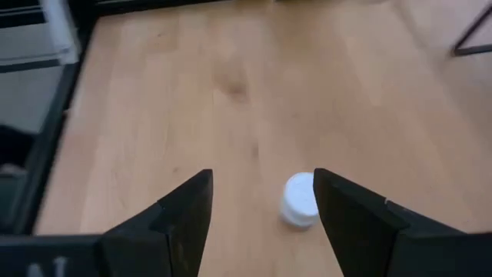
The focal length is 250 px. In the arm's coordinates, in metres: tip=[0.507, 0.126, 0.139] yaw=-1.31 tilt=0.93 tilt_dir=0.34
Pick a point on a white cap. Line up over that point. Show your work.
White cap: pixel (300, 199)
Where the gripper would land: (271, 241)
Offset right in the picture ≈ 0.021 m
Offset up in the picture ≈ 0.015 m
Picture right, in the arm's axes = (cos(yaw), sin(yaw)) = (cos(-1.31), sin(-1.31)) = (0.258, -0.966)
Picture up, in the arm's axes = (-sin(yaw), cos(yaw)) = (0.966, 0.258)
Move = offset right × picture right + offset up × picture up = 0.021 × (0.258, -0.966) + 0.015 × (0.966, 0.258) = (0.020, -0.016) m
New position = tip + move = (0.507, 0.126) + (0.020, -0.016) = (0.527, 0.110) m
Length of the move = √(0.020² + (-0.016)²) = 0.026 m
Lined up already (within 0.02 m)? 0.026 ≥ 0.02, so no
